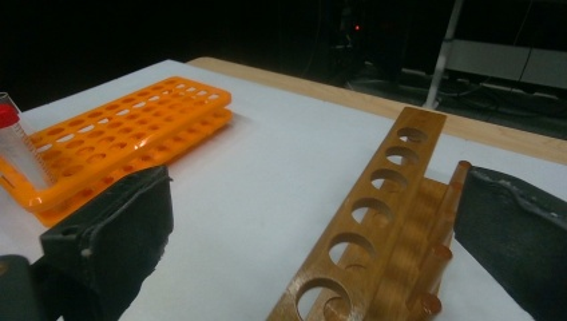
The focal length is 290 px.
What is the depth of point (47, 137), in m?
0.312
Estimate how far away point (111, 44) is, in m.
1.091
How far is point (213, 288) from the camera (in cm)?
22.0
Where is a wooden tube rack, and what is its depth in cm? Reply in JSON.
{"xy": [372, 282], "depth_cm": 12.9}
